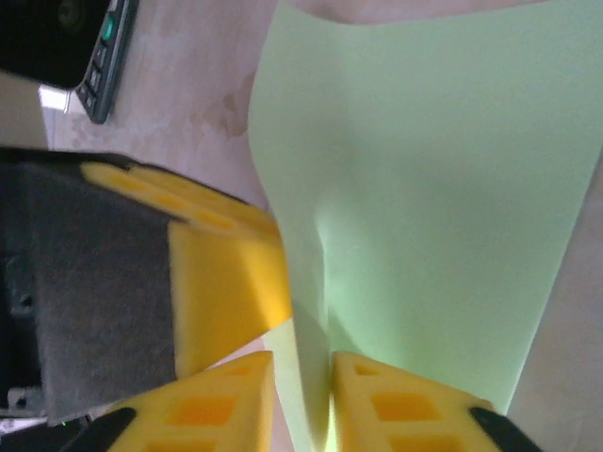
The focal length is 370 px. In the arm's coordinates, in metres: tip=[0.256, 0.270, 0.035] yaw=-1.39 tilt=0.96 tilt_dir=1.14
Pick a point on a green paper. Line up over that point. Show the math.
Green paper: at (426, 151)
Spot straight below the gripper: (315, 366)
Error right in the picture ~ 0.020 m
Error up in the picture ~ 0.055 m
Picture right, in the arm's axes = (cos(yaw), sin(yaw)) = (cos(-1.39), sin(-1.39)) = (0.180, -0.984)
Picture up, in the arm's axes = (-sin(yaw), cos(yaw)) = (0.984, 0.180)
Move = error right * picture right + error up * picture up = 0.020 * (0.180, -0.984) + 0.055 * (0.984, 0.180) = (0.058, -0.010) m
Target = tip + move = (0.256, 0.270) + (0.058, -0.010) = (0.314, 0.260) m
Length of the move = sqrt(0.058**2 + (-0.010)**2) = 0.059 m
Lined up to begin with (within 0.02 m)? 0.059 >= 0.02, so no
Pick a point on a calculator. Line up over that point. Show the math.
Calculator: at (97, 89)
Spot straight below the gripper: (315, 366)
Error right in the picture ~ -0.256 m
Error up in the picture ~ 0.158 m
Picture right, in the arm's axes = (cos(yaw), sin(yaw)) = (cos(-1.39), sin(-1.39)) = (0.180, -0.984)
Picture up, in the arm's axes = (-sin(yaw), cos(yaw)) = (0.984, 0.180)
Move = error right * picture right + error up * picture up = -0.256 * (0.180, -0.984) + 0.158 * (0.984, 0.180) = (0.109, 0.280) m
Target = tip + move = (0.256, 0.270) + (0.109, 0.280) = (0.365, 0.550) m
Length of the move = sqrt(0.109**2 + 0.280**2) = 0.300 m
Lined up to begin with (within 0.02 m)? 0.300 >= 0.02, so no
